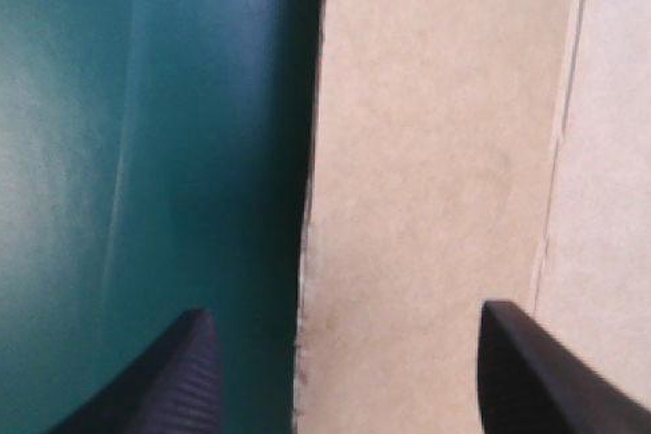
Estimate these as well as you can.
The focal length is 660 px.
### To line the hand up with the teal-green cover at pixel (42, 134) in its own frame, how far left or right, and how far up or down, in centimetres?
8cm to the left, then 2cm up

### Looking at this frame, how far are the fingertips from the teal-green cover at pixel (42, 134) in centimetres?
11cm

